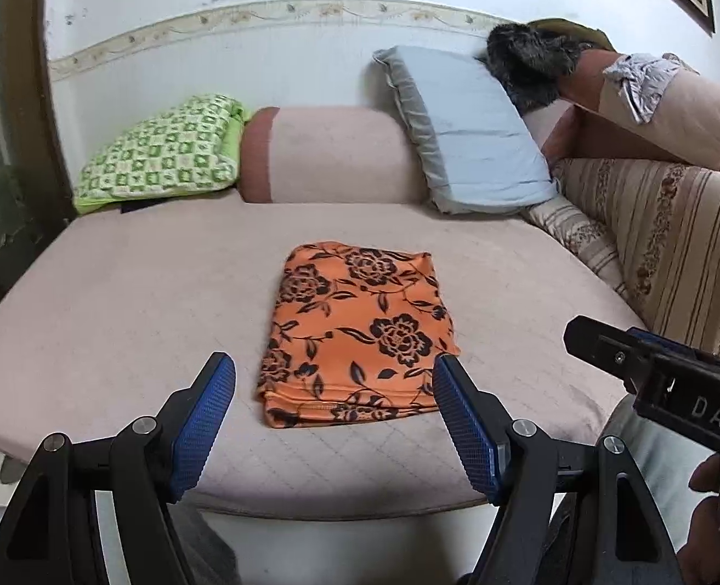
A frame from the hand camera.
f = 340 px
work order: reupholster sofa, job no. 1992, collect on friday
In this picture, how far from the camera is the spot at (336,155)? 82.6 centimetres
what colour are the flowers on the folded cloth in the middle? the flowers on it are black.
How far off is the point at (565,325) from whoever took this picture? 51.2 centimetres
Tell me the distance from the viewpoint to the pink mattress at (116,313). 46.6 centimetres
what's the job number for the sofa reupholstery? job no. 1992
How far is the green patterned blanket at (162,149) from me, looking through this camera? 71.5 centimetres
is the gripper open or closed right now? it's open
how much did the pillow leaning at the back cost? i can't tell its price from a photo.
